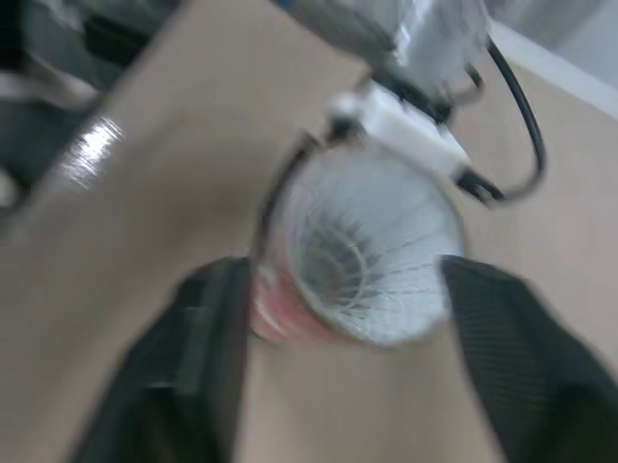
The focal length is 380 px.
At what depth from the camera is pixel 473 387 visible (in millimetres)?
81

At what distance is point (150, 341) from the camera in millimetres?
62

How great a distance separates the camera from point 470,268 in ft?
0.284

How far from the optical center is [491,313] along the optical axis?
0.074 metres

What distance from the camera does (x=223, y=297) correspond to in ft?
0.230
